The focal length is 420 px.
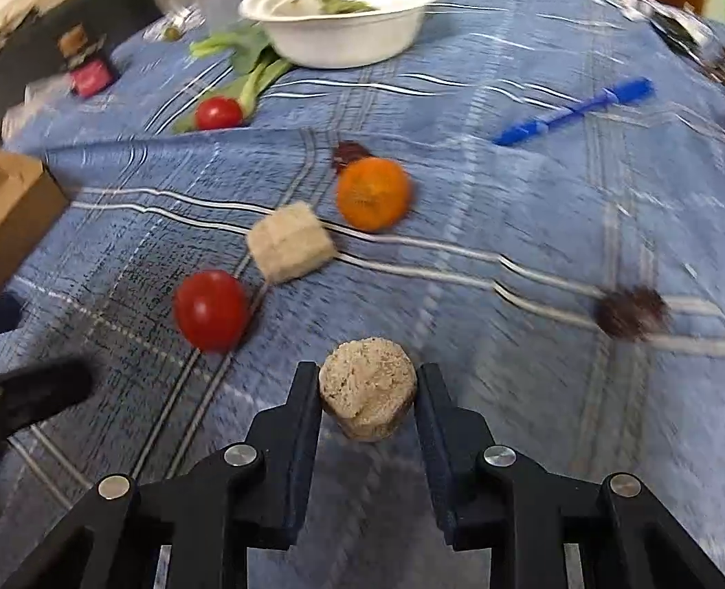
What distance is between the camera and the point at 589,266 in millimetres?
151

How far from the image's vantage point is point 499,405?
0.434 feet

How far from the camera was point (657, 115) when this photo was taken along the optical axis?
0.193 meters

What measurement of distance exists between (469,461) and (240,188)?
0.626 ft

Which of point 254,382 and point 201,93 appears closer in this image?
point 254,382

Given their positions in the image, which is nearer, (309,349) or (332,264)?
(309,349)

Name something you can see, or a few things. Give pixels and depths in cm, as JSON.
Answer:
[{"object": "round cake", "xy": [368, 397], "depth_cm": 11.1}, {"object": "tomato", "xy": [210, 309], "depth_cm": 15.1}]

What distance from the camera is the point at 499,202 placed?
179mm

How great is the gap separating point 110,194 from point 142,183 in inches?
1.23

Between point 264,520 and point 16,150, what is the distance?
537 mm

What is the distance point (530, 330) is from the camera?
0.144 metres

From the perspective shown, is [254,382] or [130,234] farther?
[130,234]

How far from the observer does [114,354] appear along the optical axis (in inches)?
6.82

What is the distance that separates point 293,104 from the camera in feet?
0.849

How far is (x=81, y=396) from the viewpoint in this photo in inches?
4.73

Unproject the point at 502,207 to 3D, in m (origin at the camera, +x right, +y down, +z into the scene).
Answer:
(0.062, -0.038, 0.177)

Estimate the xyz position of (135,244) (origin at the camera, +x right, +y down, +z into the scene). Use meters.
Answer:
(-0.128, -0.026, 0.212)

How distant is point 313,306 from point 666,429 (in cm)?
14.2
